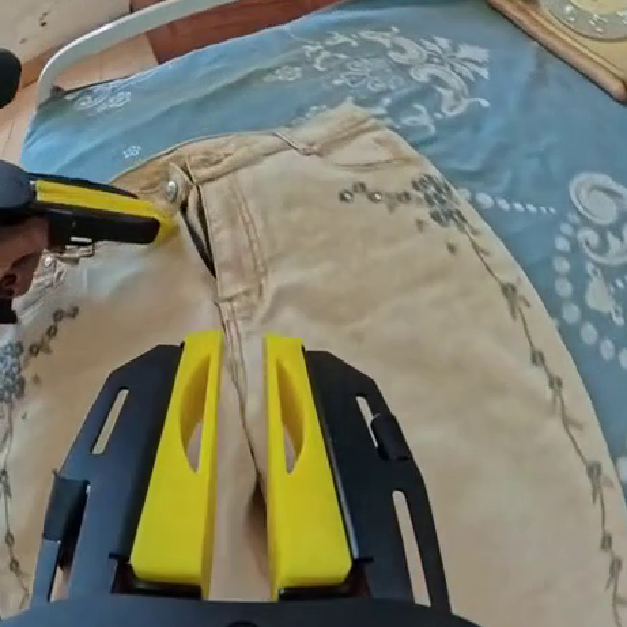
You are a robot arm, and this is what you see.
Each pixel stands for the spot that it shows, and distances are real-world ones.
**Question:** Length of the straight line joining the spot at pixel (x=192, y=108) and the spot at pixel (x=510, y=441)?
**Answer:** 552 millimeters

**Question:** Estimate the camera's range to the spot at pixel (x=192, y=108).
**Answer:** 493 millimeters

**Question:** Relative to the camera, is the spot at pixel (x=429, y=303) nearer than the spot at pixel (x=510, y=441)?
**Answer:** no

